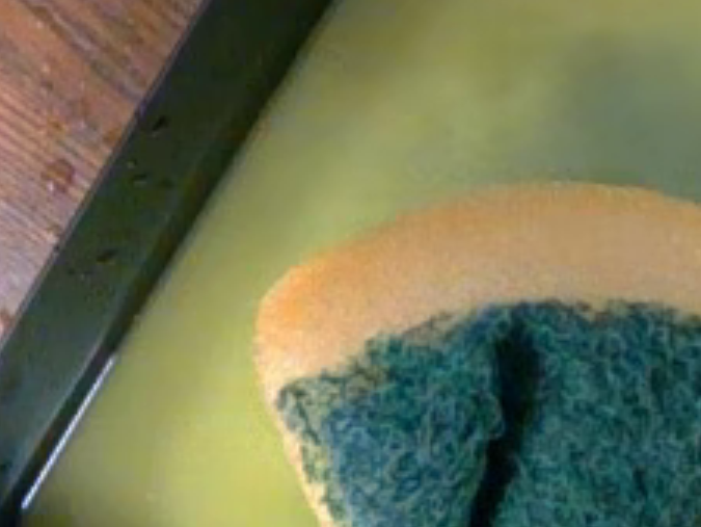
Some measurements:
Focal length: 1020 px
the surface at (515, 422) depth estimate: 0.071 metres
the black tray @ (188, 173) compared to the surface at (677, 484), nearer: The surface at (677, 484)
camera range to the surface at (456, 169): 0.214 metres
the surface at (66, 4) distance from viewpoint: 0.232 metres
the surface at (225, 304) depth from viewpoint: 0.226 metres
the surface at (51, 226) camera range: 0.235 metres
depth of the surface at (63, 179): 0.234 metres
